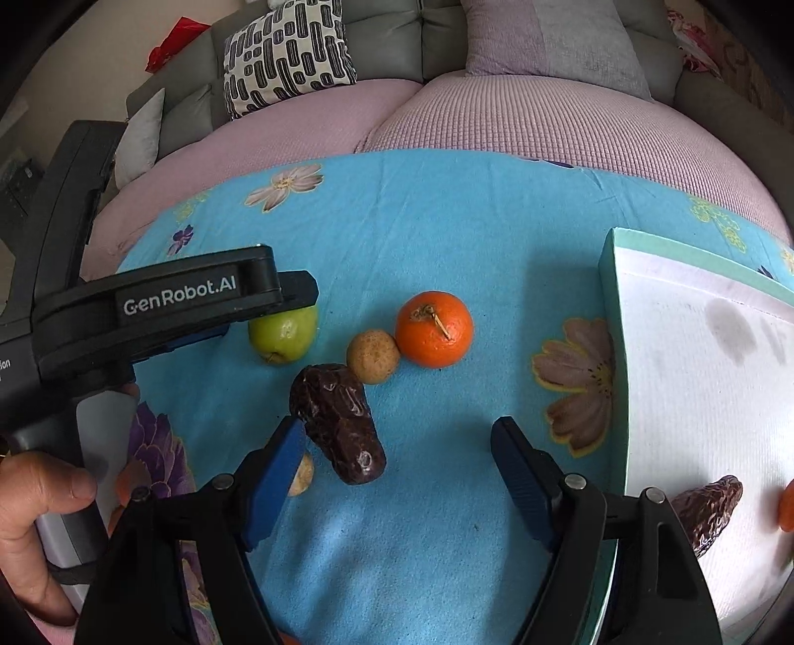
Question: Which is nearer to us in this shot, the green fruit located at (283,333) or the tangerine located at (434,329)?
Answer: tangerine

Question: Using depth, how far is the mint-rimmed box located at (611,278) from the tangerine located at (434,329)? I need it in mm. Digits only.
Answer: 96

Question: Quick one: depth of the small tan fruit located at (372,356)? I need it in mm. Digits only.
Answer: 134

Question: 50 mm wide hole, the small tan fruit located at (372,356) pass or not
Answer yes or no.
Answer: Yes

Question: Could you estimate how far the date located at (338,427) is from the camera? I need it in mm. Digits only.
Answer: 116

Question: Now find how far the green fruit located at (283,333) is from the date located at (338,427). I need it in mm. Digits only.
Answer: 59

